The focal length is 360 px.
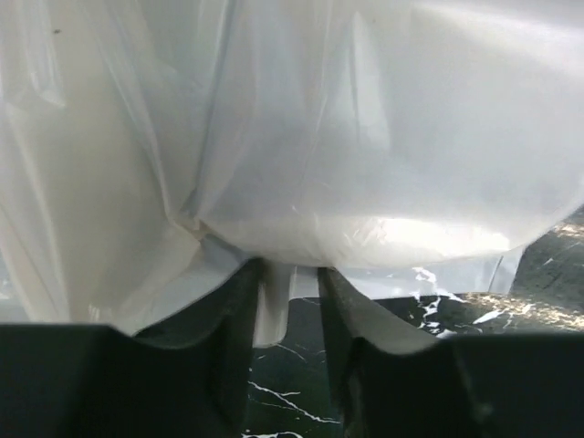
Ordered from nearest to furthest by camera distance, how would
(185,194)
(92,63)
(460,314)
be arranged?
(92,63) → (185,194) → (460,314)

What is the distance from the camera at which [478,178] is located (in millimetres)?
126

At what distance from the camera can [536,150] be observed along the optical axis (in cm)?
12.0

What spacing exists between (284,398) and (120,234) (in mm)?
128

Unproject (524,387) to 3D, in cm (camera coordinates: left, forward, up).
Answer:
(-2.0, 3.1, -1.4)

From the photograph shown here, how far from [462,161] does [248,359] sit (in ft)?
0.318

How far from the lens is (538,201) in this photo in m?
0.129

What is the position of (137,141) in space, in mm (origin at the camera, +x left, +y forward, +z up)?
(54, 122, 28)

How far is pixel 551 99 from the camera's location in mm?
111

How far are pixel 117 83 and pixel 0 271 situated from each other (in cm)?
10.3

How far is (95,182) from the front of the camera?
12.9cm

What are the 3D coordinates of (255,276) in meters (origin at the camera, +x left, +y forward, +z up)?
(0.013, 0.125, -0.019)

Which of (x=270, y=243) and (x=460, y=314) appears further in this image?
(x=460, y=314)

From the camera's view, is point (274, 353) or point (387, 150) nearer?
point (387, 150)

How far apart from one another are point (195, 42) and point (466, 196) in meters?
0.105

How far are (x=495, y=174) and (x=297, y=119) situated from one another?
73 millimetres

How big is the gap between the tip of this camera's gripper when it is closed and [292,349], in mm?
52

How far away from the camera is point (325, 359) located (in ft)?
0.314

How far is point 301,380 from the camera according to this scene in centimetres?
19.1

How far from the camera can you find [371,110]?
11.3 centimetres

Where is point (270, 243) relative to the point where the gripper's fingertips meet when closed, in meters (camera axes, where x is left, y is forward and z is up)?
(0.007, -0.012, 0.011)

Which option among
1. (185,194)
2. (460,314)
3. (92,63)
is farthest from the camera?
(460,314)

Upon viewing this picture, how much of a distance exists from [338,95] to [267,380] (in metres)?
0.151

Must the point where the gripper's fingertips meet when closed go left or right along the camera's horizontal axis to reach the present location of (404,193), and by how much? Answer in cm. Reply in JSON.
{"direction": "right", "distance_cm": 4.2}

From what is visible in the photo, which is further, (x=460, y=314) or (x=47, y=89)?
(x=460, y=314)

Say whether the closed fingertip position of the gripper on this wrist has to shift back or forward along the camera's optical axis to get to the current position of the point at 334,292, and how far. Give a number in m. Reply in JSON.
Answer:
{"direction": "back", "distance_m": 0.044}

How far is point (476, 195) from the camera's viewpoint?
12.9cm
